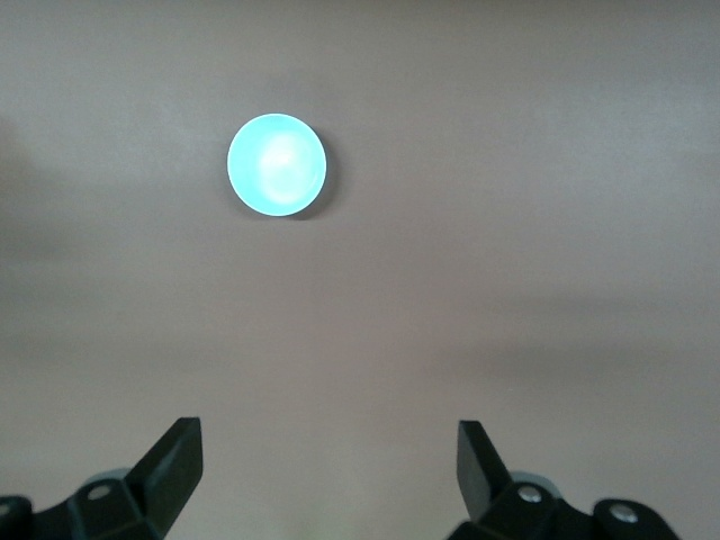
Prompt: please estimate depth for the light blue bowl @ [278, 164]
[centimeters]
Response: It's roughly 55.5 centimeters from the lens.

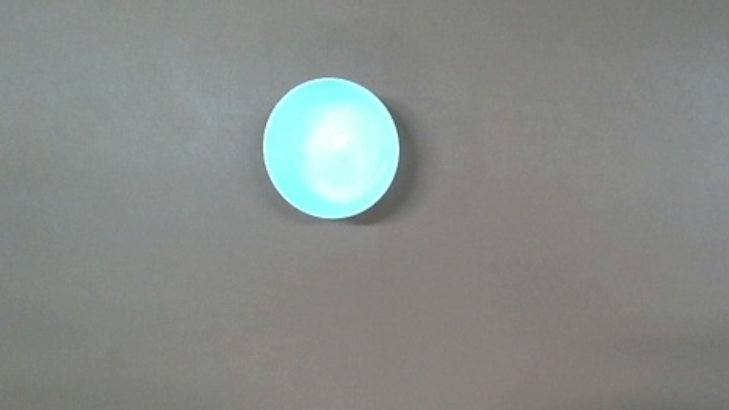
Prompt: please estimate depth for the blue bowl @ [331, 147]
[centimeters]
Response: It's roughly 55.4 centimeters from the lens.

